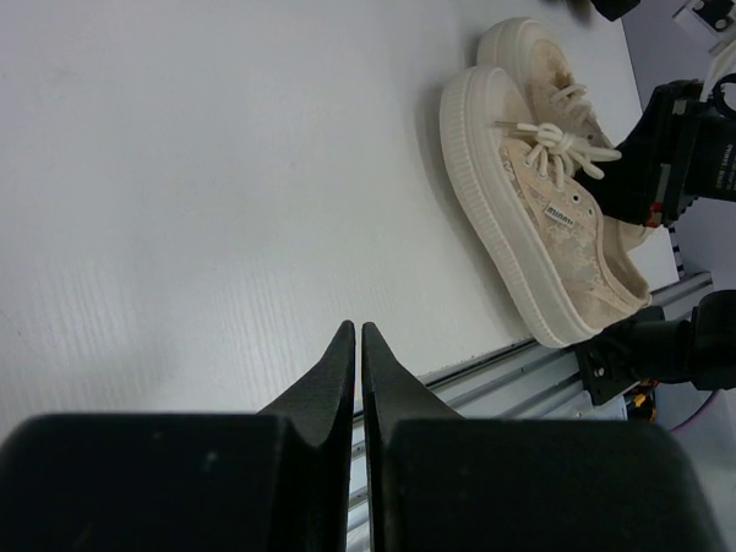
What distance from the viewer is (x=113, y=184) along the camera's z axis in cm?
25.6

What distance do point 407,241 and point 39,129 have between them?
0.243 metres

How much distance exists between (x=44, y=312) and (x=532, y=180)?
0.324 metres

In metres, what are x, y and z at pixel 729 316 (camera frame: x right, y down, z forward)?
(0.336, 0.037, 0.441)

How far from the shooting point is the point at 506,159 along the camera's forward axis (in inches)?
14.28

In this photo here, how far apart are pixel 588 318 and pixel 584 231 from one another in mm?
69

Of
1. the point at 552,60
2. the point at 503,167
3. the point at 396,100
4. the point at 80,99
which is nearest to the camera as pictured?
the point at 80,99

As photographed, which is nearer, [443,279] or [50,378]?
[50,378]

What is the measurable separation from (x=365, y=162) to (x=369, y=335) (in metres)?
0.248

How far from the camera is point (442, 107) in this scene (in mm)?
368

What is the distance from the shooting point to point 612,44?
658 millimetres

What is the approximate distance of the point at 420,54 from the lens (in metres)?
0.418

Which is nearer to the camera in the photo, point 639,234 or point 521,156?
point 521,156

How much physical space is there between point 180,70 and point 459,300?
0.865ft

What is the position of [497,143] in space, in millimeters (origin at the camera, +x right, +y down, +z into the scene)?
(97, -99, 360)

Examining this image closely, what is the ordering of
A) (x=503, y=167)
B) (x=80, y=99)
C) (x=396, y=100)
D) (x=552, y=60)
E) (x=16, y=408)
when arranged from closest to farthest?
1. (x=16, y=408)
2. (x=80, y=99)
3. (x=503, y=167)
4. (x=396, y=100)
5. (x=552, y=60)

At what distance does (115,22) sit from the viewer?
27.0cm

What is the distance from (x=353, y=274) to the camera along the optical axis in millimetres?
341

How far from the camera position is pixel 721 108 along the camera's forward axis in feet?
1.057

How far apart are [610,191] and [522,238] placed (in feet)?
0.287

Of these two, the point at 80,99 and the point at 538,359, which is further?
the point at 538,359

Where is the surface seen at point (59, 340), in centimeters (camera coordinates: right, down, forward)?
(-15.0, 3.2, 23.1)

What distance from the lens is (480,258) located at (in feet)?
1.392
